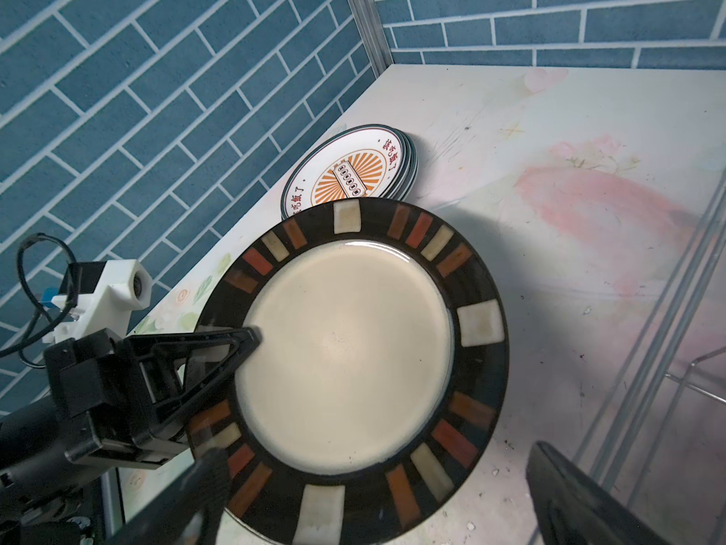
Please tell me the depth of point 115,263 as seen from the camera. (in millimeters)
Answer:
227 mm
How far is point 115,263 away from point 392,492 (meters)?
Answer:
0.236 m
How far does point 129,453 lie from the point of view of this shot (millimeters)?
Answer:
166 mm
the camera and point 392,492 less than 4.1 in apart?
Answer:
no
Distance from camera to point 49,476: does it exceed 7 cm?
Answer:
yes
